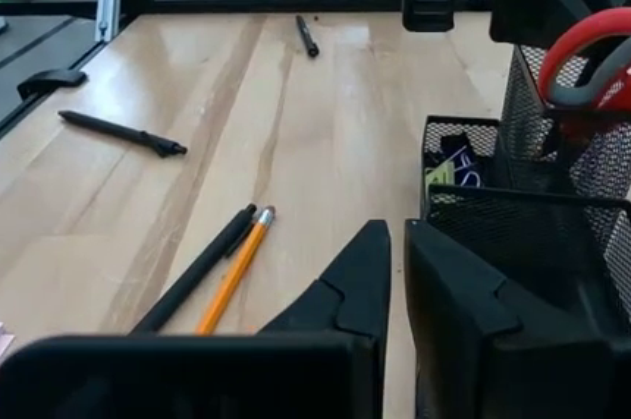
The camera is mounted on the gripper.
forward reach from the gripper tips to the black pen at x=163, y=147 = 25 centimeters
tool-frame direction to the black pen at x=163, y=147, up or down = down
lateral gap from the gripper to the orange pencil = 7 centimeters left
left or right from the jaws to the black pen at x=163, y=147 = left
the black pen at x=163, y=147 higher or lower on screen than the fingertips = higher
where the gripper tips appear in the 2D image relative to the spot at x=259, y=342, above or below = above
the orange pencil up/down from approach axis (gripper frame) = 9 centimeters down
